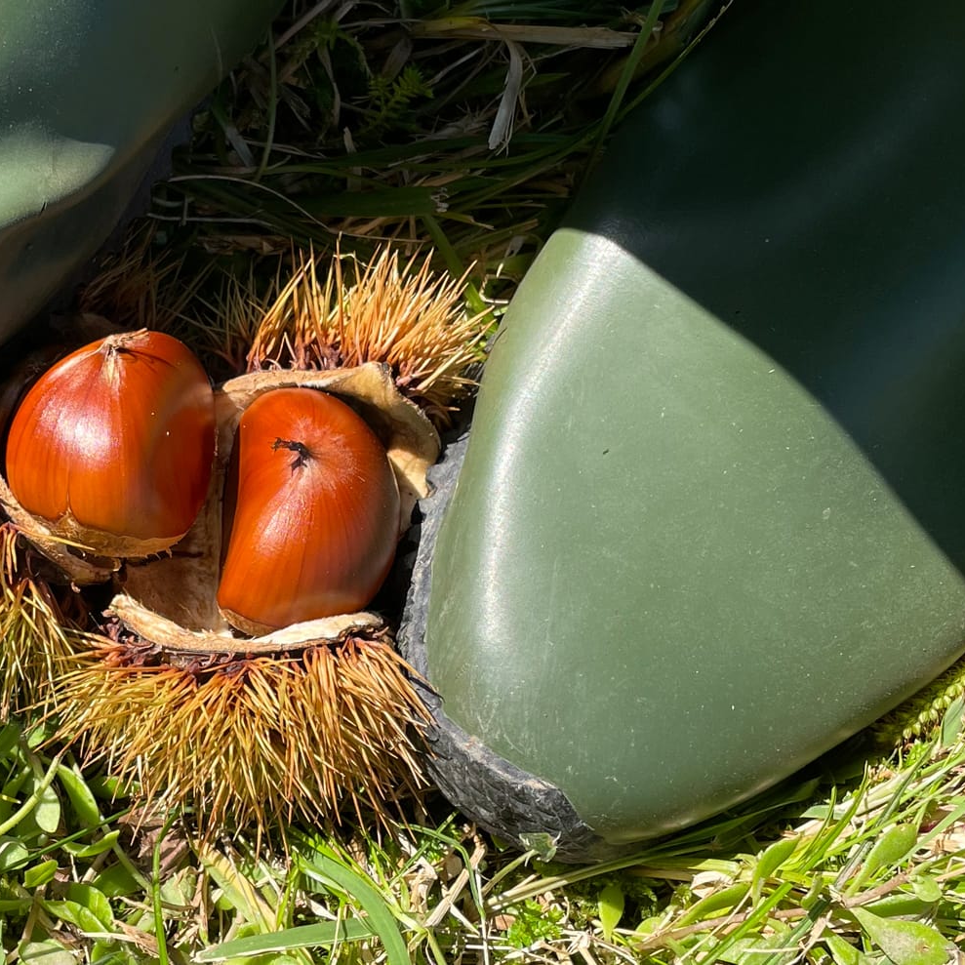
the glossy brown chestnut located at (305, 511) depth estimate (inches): 9.2
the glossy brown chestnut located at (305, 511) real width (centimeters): 2.3
